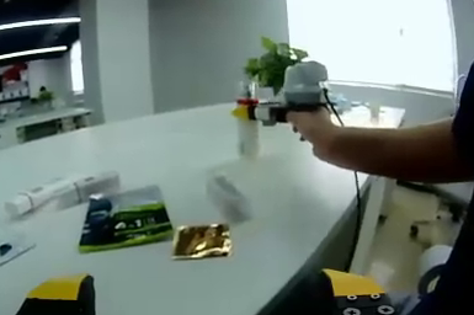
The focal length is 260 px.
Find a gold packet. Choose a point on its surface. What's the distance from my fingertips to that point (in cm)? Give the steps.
Where the fingertips would meet: pixel (196, 259), depth ≈ 12.4 cm
Gold packet: pixel (196, 241), depth ≈ 28.3 cm
Forward = object depth − fingertip depth = 28.3 − 12.4 = 15.9 cm
Right of the fingertips ≈ -0.3 cm
Down from the fingertips ≈ 4.3 cm
Straight-line distance = √(forward² + right² + down²) = √(15.9² + (-0.3)² + 4.3²) = 16.5 cm
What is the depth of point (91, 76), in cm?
281.5
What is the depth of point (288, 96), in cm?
41.9
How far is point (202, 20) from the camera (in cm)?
311.0
